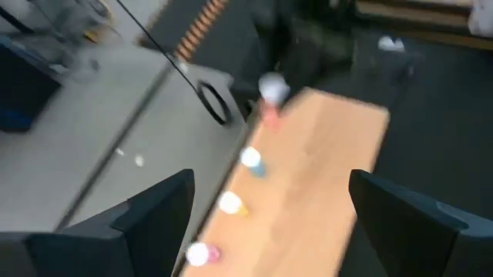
Q1. The pink bottle located at (202, 254) - up or down from the gripper axis in the wrist image?
A1. Down

Q2. Euclidean distance, fingertips → the white-capped bottle located at (271, 97)? Roughly is fine.
A2. About 15 centimeters

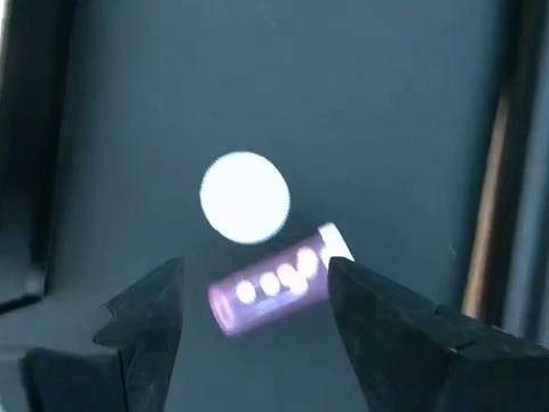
Q3. The purple bottle located at (270, 287) - up or down from the gripper axis in the wrist image?
A3. Down

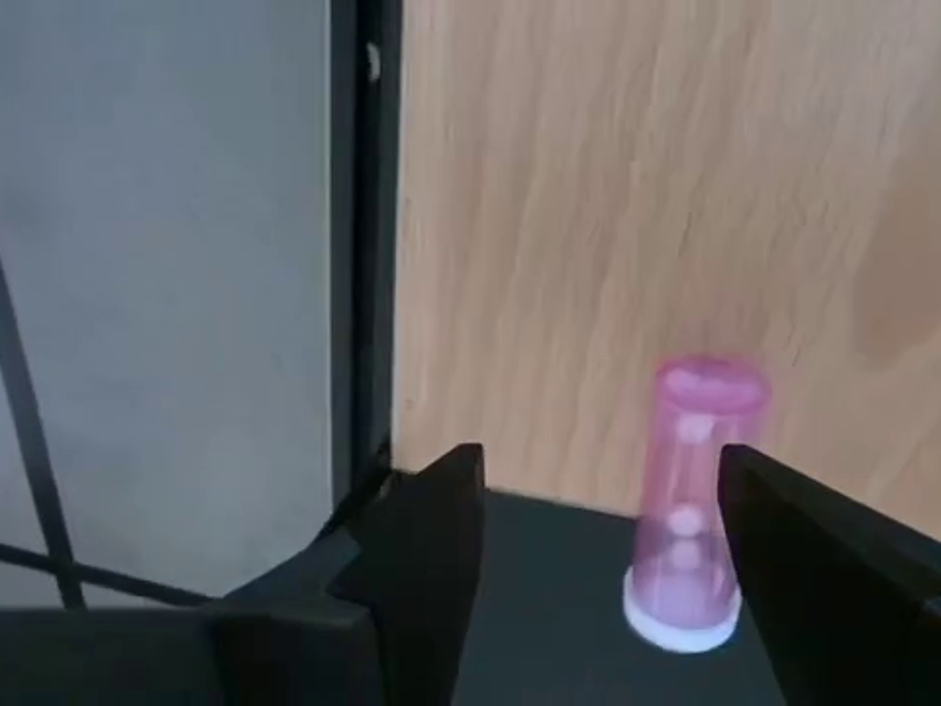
Q4. The pink bottle located at (696, 499) - up or down from the gripper axis in the wrist image?
A4. Down

